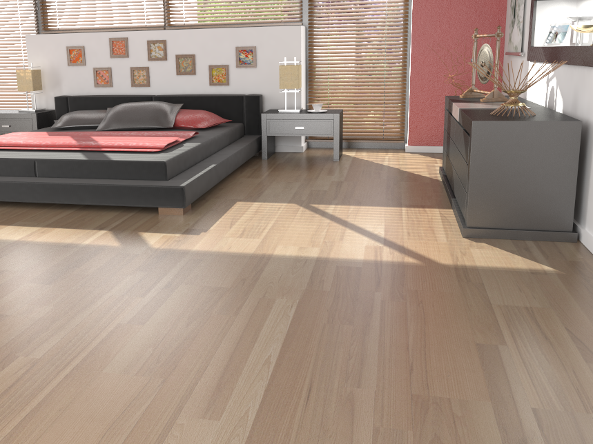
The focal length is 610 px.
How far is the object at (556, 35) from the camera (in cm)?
410.4
